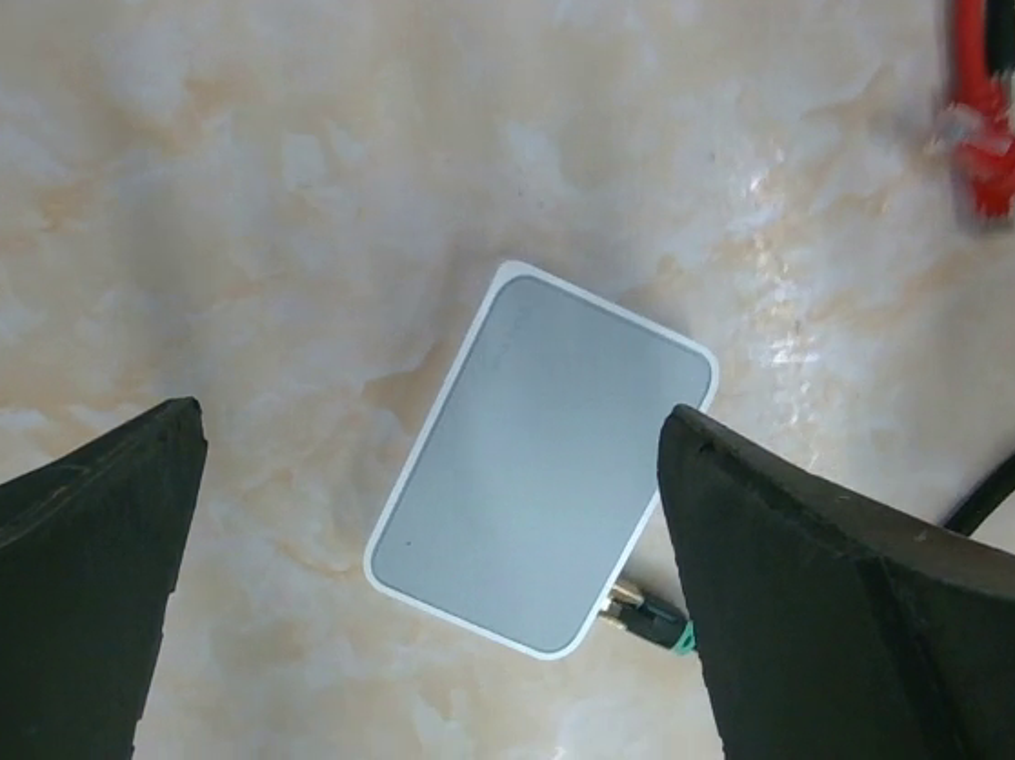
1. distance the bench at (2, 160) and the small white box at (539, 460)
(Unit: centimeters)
approx 17.9 centimeters
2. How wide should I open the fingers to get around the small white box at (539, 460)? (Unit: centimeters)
7.0 centimeters, roughly.
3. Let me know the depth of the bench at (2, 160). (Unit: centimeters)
About 22.9 centimeters.
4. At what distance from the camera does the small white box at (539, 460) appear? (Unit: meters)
0.222 meters from the camera.
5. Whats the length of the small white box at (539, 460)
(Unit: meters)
Maybe 0.104 meters.
